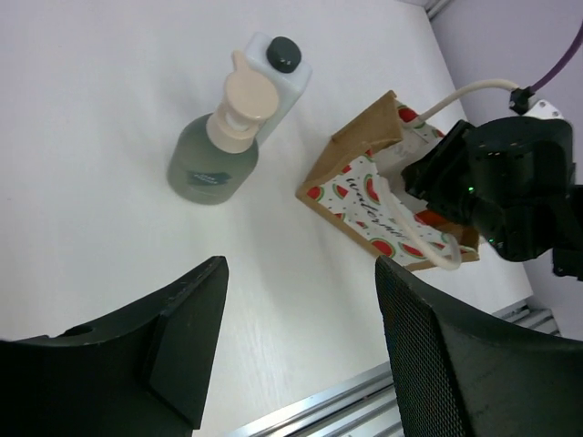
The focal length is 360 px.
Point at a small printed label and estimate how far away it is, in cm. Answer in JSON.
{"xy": [197, 179], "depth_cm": 39.0}
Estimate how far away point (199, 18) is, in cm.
54.5
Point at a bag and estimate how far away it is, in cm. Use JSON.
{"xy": [342, 184], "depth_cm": 49.2}
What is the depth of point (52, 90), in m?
0.418
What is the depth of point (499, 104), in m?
0.757
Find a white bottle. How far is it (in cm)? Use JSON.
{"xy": [276, 58], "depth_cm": 35.6}
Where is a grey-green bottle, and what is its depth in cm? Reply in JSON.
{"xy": [215, 157], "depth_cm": 34.8}
